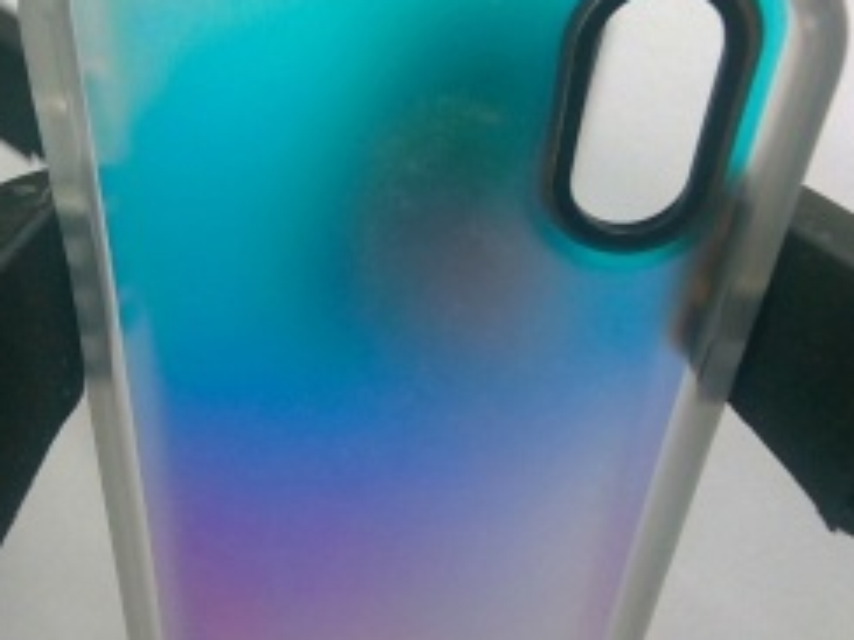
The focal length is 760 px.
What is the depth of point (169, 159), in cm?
7.2
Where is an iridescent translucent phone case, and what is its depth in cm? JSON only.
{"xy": [414, 278], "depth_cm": 7.2}
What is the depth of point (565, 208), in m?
0.069
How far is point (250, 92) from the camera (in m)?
0.069
